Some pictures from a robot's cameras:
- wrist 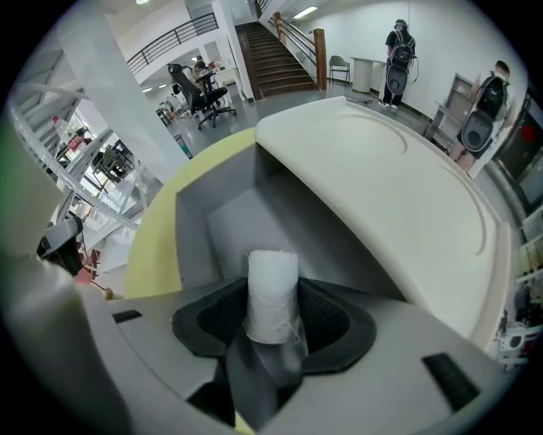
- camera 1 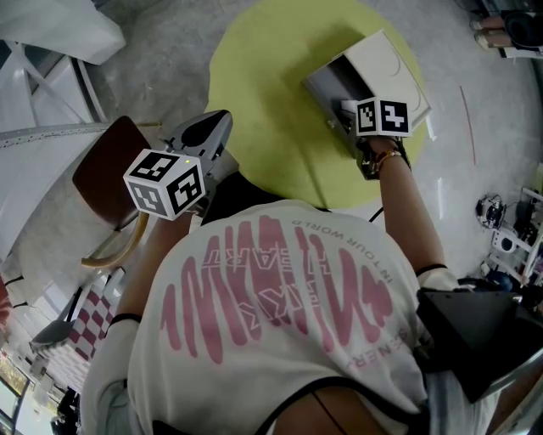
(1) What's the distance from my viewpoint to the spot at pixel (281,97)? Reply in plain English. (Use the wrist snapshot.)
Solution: 5.9 feet or so.
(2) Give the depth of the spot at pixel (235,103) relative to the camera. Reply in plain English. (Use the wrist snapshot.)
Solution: 7.0 feet, roughly.
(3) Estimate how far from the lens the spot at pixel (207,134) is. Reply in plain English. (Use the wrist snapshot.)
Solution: Roughly 5.0 feet from the viewpoint.
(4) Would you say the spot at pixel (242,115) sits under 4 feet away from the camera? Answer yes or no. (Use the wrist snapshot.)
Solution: no
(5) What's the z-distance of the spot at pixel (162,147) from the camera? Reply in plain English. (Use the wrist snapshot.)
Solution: Estimated at 2.3 feet.
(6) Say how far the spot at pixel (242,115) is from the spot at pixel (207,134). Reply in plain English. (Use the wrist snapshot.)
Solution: The distance is about 2.0 feet.
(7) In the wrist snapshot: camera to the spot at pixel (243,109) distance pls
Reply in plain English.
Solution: About 5.9 feet.
